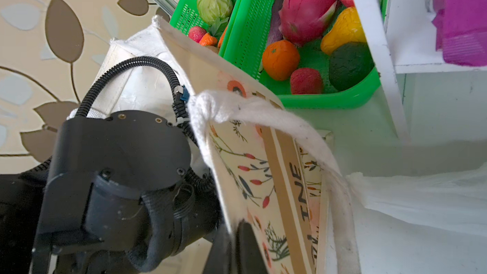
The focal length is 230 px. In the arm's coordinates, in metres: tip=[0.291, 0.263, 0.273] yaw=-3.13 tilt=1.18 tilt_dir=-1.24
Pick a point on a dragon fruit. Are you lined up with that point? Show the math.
Dragon fruit: pixel (307, 11)
Going straight down, the gripper lands at: (278, 245)
Gap right in the image ~ 0.026 m
Gap up in the image ~ 0.318 m
Image right, in the arm's axes = (cos(yaw), sin(yaw)) = (cos(-3.13), sin(-3.13)) = (-1.000, -0.012)
Image up, in the arm's axes = (-sin(yaw), cos(yaw)) = (0.012, -1.000)
Move = gap right * image right + gap up * image up = 0.026 * (-1.000, -0.012) + 0.318 * (0.012, -1.000) = (-0.022, -0.318) m
New position = tip + move = (0.291, 0.263) + (-0.022, -0.318) = (0.269, -0.055) m
Length of the move = sqrt((-0.022)**2 + (-0.318)**2) = 0.319 m
Lined up (within 0.02 m)? 0.319 >= 0.02, so no
